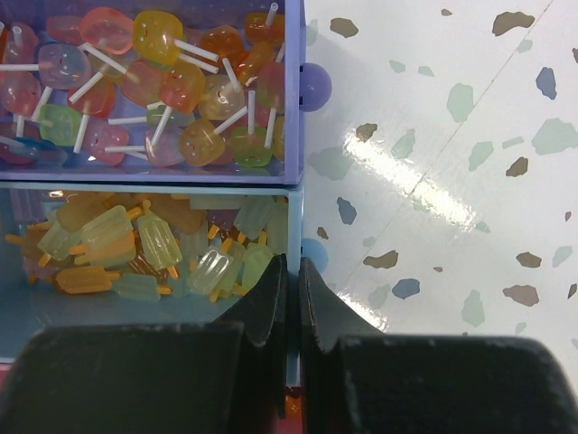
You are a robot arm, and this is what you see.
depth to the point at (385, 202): 19.2 cm
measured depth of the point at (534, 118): 17.9 cm
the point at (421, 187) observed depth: 18.9 cm
